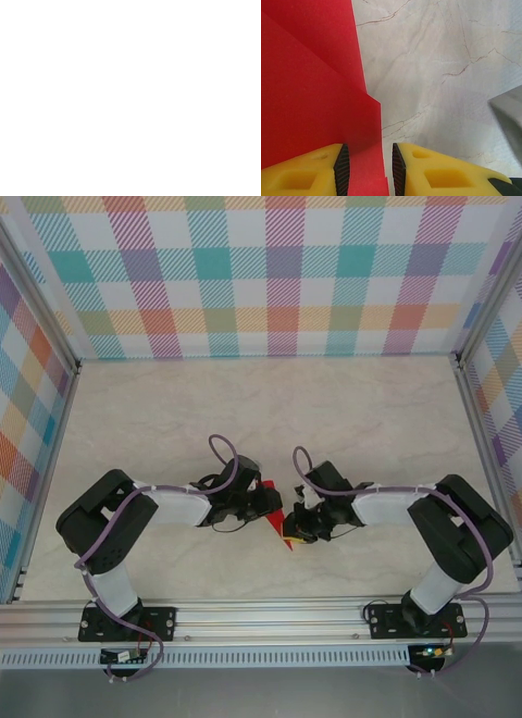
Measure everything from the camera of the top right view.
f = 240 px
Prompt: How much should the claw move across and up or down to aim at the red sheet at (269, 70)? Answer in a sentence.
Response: Depth aside, aligning with the red sheet at (269, 70) needs a move of 3.0 cm left and 4.0 cm up.

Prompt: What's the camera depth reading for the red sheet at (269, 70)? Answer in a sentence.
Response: In camera coordinates, the red sheet at (269, 70) has a depth of 6.9 cm.

